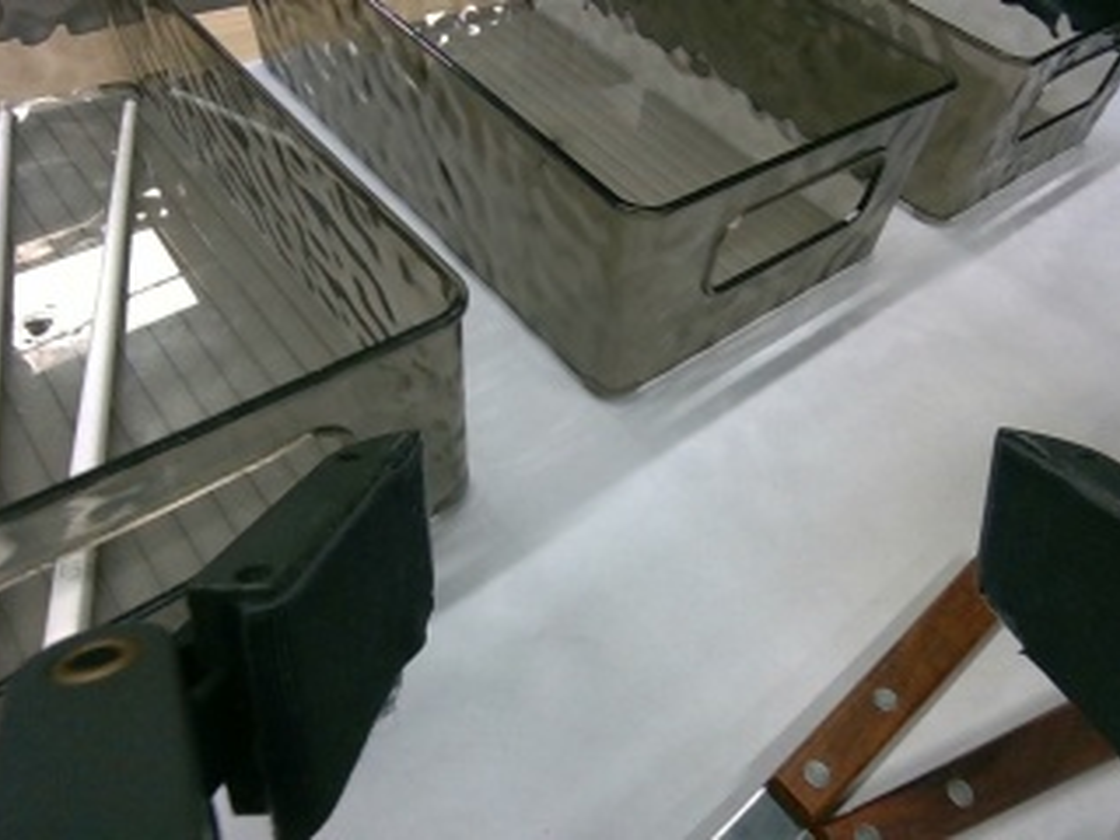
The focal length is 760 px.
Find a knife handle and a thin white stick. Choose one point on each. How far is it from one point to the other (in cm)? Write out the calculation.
Knife handle: pixel (876, 708), depth ~ 18.8 cm
Thin white stick: pixel (71, 586), depth ~ 18.1 cm
Difference in the image plane ~ 19.8 cm
Depth difference = 18.8 - 18.1 = 0.7 cm
Distance = sqrt(difference in the image plane**2 + depth difference**2) = sqrt(19.8**2 + 0.7**2) = 19.8 cm
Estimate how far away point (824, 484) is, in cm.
24.3
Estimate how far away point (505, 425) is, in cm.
24.0
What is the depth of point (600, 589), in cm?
20.9
